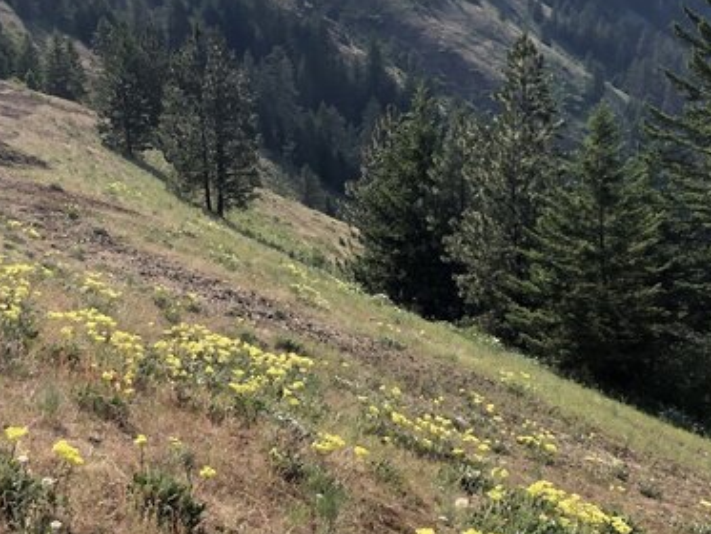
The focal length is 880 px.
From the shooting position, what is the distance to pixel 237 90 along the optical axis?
5089 centimetres

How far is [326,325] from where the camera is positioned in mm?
19977

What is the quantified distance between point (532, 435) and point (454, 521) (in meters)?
6.51

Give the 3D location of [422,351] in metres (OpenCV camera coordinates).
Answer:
(1.42, 1.90, 20.55)

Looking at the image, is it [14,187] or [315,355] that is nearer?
[315,355]

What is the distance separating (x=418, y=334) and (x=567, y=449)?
8.27 m

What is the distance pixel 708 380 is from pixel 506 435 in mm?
19039

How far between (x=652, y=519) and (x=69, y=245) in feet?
43.2

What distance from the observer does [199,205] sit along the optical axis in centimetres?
4779

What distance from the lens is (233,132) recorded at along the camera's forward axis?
48245 mm

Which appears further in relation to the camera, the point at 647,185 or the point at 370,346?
the point at 647,185

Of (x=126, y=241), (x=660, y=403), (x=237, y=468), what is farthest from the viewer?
(x=660, y=403)

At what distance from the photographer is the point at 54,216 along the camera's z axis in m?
22.9

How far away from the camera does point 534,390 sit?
20.7 meters

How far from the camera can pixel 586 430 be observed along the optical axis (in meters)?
18.2

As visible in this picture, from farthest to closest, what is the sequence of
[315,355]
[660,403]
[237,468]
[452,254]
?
[452,254], [660,403], [315,355], [237,468]

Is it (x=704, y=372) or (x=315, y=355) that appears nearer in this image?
(x=315, y=355)

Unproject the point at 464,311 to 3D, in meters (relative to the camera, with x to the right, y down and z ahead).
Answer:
(4.62, 1.93, 40.25)

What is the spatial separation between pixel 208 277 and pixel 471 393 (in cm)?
700

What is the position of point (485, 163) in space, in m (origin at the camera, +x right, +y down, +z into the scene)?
(5.22, -4.36, 37.45)

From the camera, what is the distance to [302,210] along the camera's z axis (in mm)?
70606

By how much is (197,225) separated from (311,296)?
10.3 meters

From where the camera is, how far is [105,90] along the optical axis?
193ft
